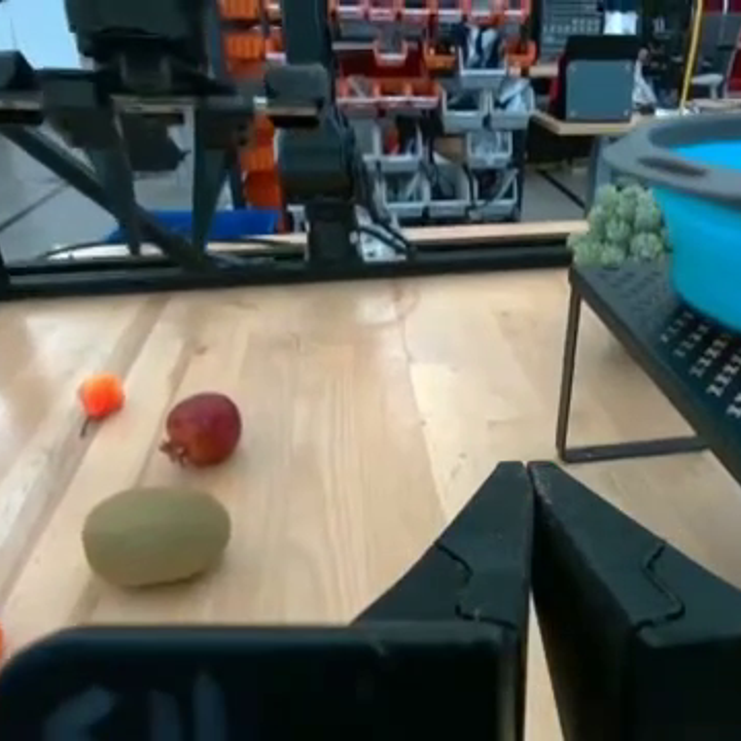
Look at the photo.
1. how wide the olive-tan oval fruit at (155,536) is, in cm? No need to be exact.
5 centimeters
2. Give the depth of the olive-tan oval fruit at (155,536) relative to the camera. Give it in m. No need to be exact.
0.33 meters
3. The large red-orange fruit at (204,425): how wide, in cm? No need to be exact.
5 centimeters
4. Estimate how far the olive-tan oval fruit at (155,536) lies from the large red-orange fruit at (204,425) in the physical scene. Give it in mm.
109 millimeters
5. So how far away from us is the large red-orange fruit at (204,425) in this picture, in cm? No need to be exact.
43 centimeters
